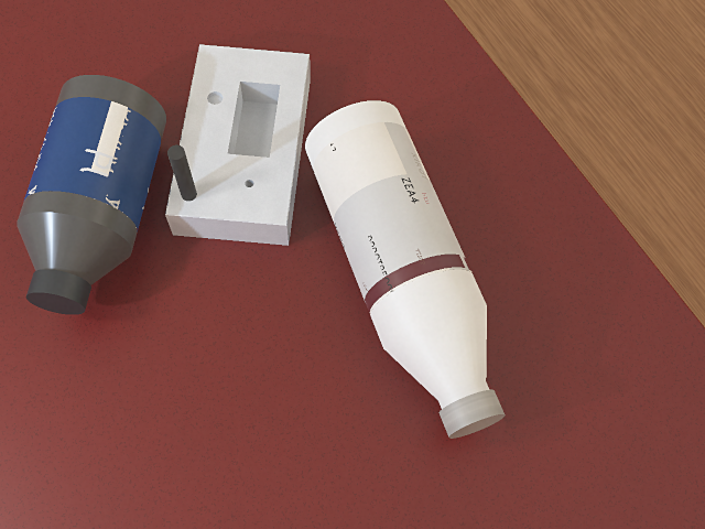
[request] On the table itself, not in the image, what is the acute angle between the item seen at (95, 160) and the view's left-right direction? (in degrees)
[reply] 83
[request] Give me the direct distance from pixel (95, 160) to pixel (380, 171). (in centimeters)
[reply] 15.0
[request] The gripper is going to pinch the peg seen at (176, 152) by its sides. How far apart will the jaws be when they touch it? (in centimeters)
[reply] 0.9
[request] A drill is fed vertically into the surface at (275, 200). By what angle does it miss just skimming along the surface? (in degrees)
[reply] 90
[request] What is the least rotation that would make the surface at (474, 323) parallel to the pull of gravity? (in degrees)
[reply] 47
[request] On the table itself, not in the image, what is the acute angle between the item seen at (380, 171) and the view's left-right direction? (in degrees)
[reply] 70
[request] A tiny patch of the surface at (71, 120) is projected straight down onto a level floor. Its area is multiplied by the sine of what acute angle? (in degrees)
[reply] 72
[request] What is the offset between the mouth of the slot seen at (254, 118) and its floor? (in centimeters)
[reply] 2.0
